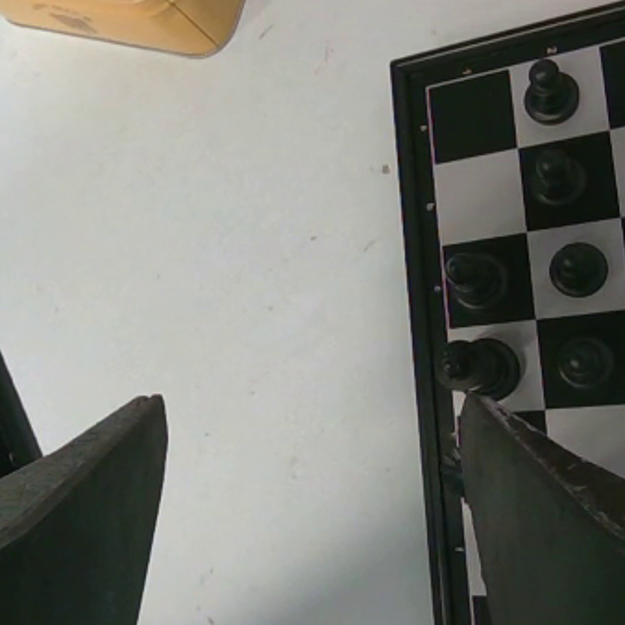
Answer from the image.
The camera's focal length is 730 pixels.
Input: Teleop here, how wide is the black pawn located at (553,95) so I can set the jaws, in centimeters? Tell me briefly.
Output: 2.0 centimetres or so.
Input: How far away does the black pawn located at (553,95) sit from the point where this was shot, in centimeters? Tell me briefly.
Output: The black pawn located at (553,95) sits about 28.1 centimetres away.
